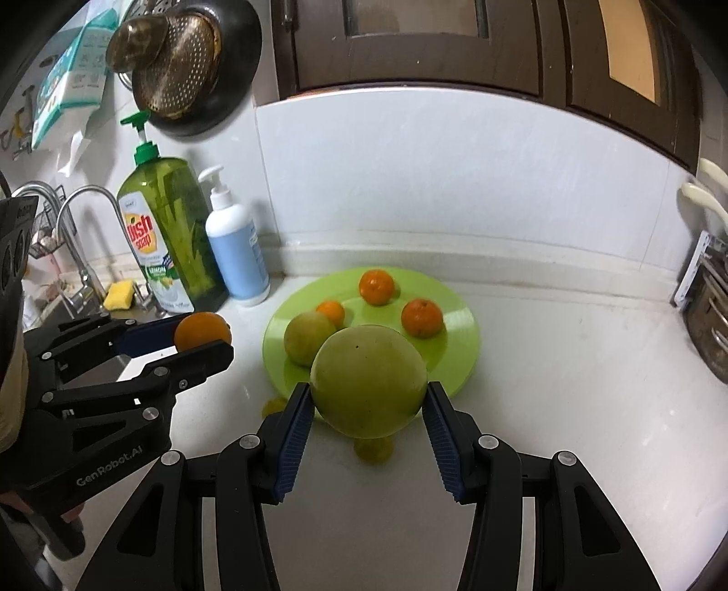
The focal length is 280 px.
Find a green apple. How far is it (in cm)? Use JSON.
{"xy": [304, 335], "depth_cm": 24.3}
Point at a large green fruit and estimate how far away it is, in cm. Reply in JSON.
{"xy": [367, 374], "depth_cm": 10.1}
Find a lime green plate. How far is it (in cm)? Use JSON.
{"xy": [448, 353], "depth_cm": 25.7}
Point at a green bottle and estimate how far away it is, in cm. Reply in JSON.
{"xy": [165, 212], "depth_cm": 24.2}
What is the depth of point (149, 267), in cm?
28.1
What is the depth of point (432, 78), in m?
0.261
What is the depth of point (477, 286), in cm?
35.8
